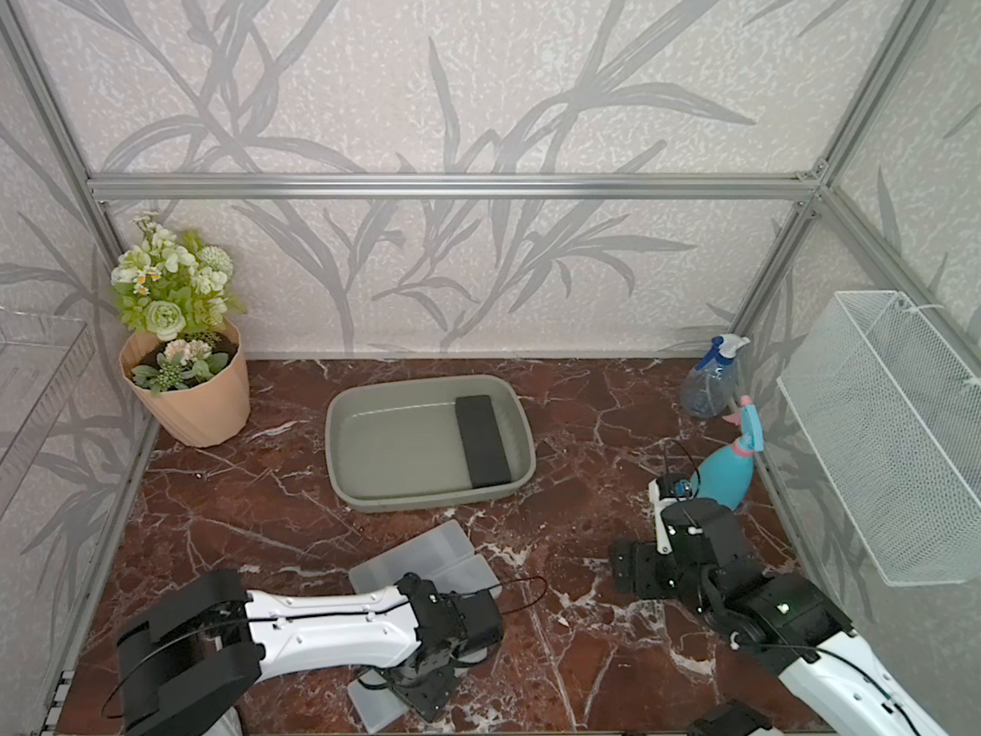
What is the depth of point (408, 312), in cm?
119.1
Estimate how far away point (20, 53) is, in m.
0.791
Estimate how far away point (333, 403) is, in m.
1.074
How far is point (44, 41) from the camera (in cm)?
81.1
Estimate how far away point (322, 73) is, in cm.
85.2
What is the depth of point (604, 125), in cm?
91.6
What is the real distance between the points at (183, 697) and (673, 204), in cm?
102.0
